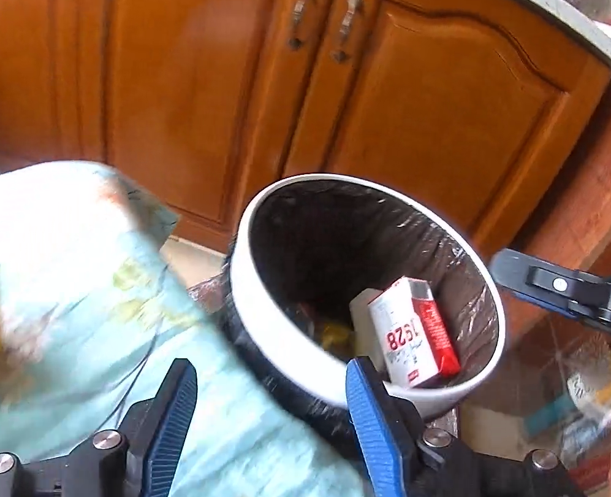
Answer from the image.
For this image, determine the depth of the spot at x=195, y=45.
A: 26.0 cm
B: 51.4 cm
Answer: B
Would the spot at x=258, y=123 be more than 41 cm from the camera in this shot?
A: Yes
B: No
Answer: A
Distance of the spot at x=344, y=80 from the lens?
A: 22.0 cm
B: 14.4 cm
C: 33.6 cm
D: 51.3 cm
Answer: D
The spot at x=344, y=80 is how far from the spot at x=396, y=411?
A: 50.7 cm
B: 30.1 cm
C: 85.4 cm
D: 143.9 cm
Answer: A
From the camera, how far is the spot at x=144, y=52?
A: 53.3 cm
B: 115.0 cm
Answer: A
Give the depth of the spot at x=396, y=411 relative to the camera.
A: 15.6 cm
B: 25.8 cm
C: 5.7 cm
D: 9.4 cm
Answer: D
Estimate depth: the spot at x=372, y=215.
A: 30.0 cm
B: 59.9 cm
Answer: A
